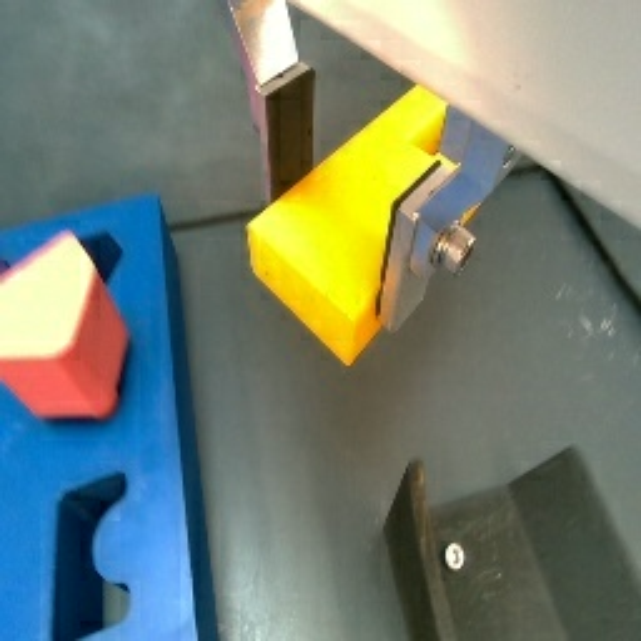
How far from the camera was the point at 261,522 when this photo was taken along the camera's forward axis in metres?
0.228

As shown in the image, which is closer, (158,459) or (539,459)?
(158,459)

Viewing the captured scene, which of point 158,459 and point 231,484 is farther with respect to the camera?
point 231,484

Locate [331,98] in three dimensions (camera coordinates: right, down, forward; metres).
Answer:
(0.016, -0.141, 0.326)

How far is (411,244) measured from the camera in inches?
4.26

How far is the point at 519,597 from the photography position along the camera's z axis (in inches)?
8.00

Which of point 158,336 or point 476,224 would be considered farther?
point 476,224

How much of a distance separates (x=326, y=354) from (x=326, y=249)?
139 millimetres

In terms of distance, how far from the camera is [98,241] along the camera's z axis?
269 millimetres

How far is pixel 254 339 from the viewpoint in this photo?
28.5 cm

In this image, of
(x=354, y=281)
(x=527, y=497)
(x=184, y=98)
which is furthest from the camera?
(x=184, y=98)

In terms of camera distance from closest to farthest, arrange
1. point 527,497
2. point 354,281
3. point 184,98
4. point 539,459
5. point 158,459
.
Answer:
point 354,281 < point 158,459 < point 527,497 < point 539,459 < point 184,98

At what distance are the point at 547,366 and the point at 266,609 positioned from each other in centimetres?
22.1

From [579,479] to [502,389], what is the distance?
0.069m

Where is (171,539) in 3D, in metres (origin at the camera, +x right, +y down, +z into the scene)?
(-0.064, 0.074, 0.176)

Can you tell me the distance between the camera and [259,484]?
23.8cm

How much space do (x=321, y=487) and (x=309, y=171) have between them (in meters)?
0.141

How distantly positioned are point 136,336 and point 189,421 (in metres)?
0.048

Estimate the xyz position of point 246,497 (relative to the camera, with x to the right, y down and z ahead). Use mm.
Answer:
(-40, 78, 235)

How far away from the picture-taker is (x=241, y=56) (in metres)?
0.135

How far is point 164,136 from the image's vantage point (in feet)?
1.035

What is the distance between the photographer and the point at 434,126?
193 mm

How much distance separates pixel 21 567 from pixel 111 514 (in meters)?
0.039
